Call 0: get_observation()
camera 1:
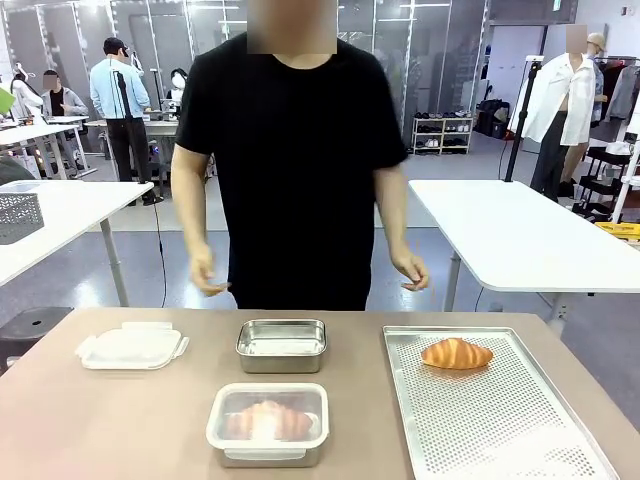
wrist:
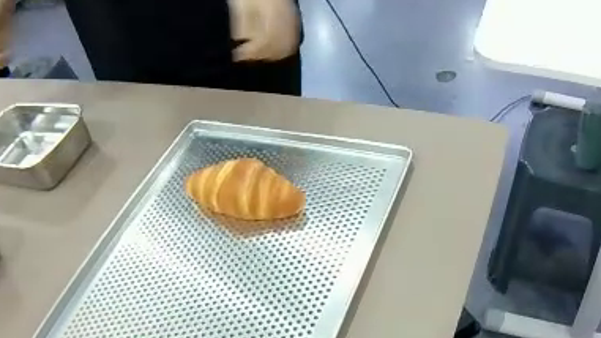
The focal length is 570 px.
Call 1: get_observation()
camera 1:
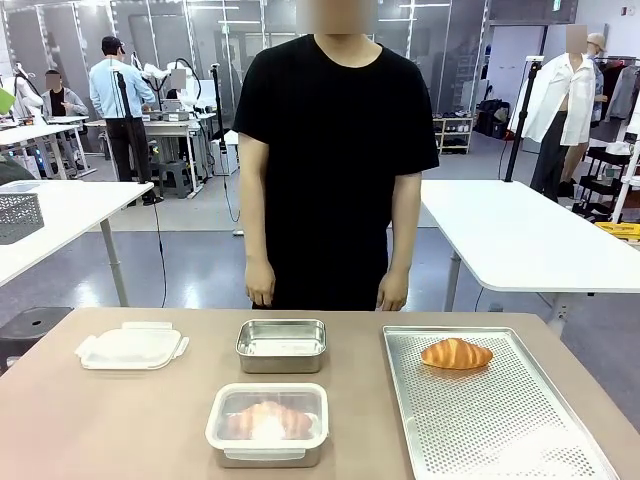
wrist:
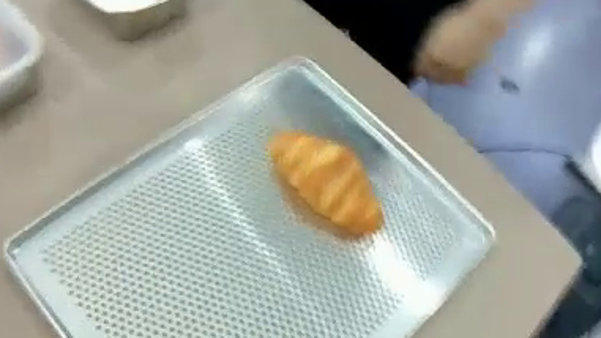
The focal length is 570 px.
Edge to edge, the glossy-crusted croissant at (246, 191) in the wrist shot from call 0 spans 71 mm.
